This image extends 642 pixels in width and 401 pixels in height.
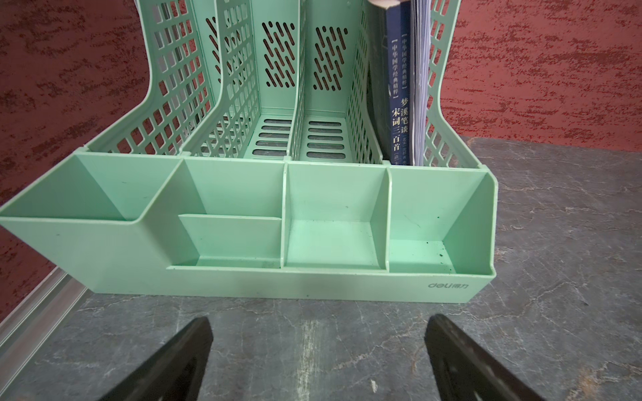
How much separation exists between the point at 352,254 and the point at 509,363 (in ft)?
0.45

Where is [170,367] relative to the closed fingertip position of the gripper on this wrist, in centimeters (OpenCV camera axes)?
(-4.7, -0.1, -2.5)

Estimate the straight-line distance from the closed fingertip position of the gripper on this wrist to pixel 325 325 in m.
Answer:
0.10

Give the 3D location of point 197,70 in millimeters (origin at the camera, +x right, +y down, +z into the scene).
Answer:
(-181, -179, 336)

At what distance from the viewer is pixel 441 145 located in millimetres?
242

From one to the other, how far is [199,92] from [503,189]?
1.514 ft

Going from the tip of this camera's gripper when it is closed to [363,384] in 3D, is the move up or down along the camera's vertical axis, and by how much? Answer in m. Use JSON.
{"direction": "down", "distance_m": 0.070}

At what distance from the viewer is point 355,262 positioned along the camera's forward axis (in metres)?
0.19

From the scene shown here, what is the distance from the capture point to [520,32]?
0.33 meters

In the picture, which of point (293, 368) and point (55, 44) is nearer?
point (293, 368)

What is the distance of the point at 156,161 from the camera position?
0.17 m

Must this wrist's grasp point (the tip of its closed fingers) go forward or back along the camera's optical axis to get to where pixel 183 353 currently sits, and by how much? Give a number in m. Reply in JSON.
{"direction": "back", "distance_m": 0.019}

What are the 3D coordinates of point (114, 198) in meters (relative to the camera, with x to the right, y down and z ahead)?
(-0.183, 0.001, 0.201)

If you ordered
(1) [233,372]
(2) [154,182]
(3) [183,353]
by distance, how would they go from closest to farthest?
(3) [183,353], (1) [233,372], (2) [154,182]

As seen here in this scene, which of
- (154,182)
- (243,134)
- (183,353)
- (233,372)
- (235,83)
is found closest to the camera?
(183,353)

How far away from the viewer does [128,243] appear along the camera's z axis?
143 millimetres

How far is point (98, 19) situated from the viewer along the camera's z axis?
27.3 cm

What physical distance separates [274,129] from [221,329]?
0.30 meters

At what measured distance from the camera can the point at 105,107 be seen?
0.29 meters

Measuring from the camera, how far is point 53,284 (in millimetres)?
204

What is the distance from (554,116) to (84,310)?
2.261 feet

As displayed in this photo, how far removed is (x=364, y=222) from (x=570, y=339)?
185mm

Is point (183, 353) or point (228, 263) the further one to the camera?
point (228, 263)

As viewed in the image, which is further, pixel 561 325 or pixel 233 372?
pixel 561 325

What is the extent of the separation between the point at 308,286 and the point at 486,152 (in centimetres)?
37.4

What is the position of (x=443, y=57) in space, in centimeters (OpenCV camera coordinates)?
(13.7, -14.5, 24.6)

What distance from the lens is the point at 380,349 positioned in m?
0.17
